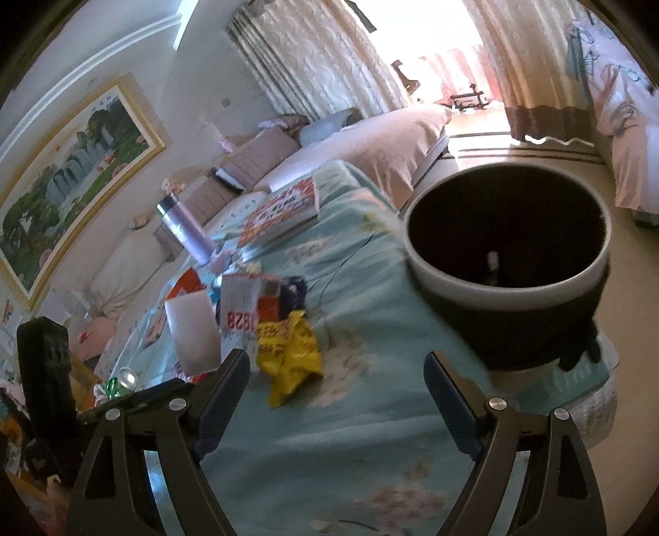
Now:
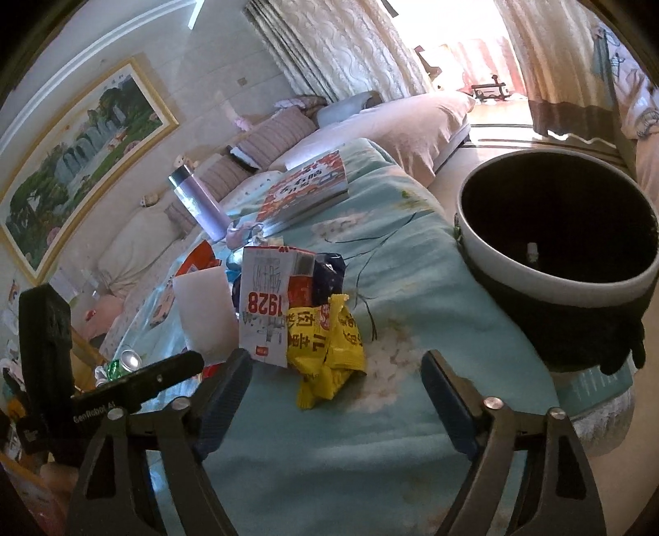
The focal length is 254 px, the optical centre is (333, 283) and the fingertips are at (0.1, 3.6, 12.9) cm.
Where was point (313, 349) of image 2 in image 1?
[275, 356]
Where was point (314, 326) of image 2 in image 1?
[276, 337]
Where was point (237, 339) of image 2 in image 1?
[220, 351]
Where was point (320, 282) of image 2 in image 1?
[285, 302]
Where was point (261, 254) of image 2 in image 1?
[235, 280]
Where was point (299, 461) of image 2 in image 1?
[268, 449]
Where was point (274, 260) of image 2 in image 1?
[246, 285]
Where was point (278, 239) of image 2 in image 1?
[256, 263]
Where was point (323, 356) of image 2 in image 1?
[281, 360]
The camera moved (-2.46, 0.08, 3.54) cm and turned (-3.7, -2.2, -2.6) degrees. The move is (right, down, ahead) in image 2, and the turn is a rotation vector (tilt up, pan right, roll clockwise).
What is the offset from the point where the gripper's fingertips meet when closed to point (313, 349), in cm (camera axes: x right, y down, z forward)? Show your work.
In image 1: (275, 356)
Lens distortion: too large to triangulate
Depth by eye ≈ 13.8 cm
Right of the camera = (x - centre x) * depth / focal length = (313 - 333) * 13.8 / 254 = -1.1 cm
Down from the camera = (y - centre y) * depth / focal length = (349 - 283) * 13.8 / 254 = 3.6 cm
From the fingertips = (right, down, depth) - fingertips = (-1.1, 3.6, 13.8) - (0.1, 3.6, 12.9) = (-1.2, 0.0, 0.9) cm
Between the fingers? maybe
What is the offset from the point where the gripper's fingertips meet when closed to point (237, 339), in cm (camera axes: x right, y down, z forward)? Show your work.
In image 1: (220, 351)
Lens distortion: too large to triangulate
Depth by eye ≈ 18.9 cm
Right of the camera ≈ -7.7 cm
Down from the camera ≈ 4.5 cm
From the fingertips = (right, down, depth) - fingertips = (-7.7, 4.5, 18.9) - (0.1, 3.6, 12.9) = (-7.8, 0.9, 6.0) cm
Between the fingers? no
